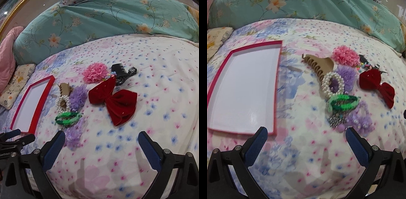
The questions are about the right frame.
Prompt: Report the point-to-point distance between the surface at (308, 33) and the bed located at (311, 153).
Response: 0.458 m

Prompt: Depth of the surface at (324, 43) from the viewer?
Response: 0.347 m

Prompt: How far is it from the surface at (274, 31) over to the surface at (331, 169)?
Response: 0.549 m

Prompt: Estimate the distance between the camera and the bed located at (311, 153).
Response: 0.154 m

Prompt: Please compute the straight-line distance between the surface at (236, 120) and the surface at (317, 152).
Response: 0.185 m

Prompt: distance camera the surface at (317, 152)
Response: 0.156 m

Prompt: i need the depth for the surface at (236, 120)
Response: 0.163 m

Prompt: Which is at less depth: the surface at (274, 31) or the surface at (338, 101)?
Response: the surface at (338, 101)

